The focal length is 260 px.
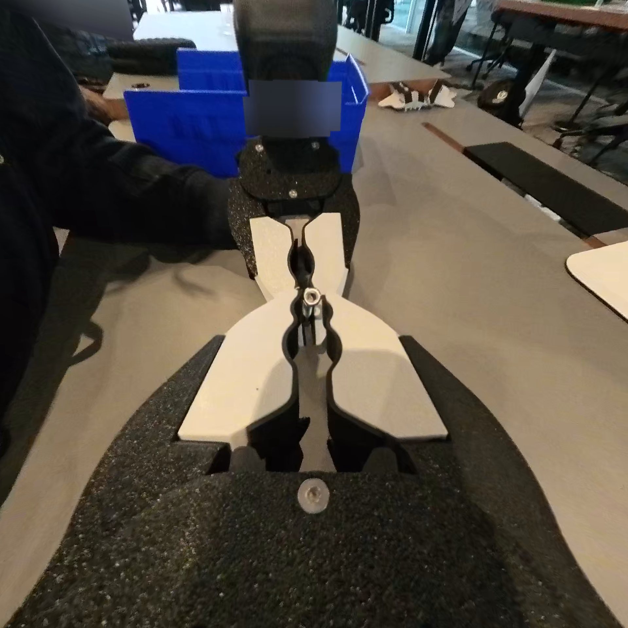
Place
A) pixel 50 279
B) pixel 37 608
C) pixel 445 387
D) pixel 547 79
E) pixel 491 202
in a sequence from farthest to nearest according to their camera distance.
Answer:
pixel 547 79
pixel 491 202
pixel 50 279
pixel 445 387
pixel 37 608

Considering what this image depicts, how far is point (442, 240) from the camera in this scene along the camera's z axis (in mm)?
311

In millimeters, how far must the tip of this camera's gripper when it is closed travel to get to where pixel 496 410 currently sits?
165

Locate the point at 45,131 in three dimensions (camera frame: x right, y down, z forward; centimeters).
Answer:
(-24.0, -16.3, 23.6)

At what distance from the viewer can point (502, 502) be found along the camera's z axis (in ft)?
0.168

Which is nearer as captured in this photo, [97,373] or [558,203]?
[97,373]

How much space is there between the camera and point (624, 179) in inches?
70.96

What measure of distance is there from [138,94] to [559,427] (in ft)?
1.658

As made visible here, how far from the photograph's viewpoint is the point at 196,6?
2.029m

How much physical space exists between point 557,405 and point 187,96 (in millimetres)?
464

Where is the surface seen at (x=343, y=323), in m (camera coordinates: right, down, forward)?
(0.011, 0.004, 0.101)

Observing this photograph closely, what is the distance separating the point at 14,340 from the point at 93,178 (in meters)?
0.163

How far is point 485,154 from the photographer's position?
1.470 ft

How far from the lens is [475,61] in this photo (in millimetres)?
3484

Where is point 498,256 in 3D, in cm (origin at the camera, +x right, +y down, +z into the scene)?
(20.7, -6.4, 29.5)

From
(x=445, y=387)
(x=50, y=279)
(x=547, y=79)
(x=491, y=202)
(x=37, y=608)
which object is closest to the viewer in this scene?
(x=37, y=608)

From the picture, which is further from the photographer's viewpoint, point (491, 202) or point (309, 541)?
point (491, 202)

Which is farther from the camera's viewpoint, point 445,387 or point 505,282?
point 505,282

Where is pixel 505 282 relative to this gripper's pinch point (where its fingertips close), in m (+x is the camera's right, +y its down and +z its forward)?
(0.198, -0.023, 0.130)

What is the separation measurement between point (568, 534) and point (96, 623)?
9.01 inches

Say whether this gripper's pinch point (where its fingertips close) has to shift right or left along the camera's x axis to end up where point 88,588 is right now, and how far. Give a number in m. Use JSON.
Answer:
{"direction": "left", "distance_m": 0.033}

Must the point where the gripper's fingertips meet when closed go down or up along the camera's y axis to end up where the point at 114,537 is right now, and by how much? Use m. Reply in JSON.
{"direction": "down", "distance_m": 0.047}

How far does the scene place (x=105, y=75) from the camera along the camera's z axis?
1.027 m

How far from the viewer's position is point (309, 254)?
0.596 ft

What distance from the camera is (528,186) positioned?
0.387 m

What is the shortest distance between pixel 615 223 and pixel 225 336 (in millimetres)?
497
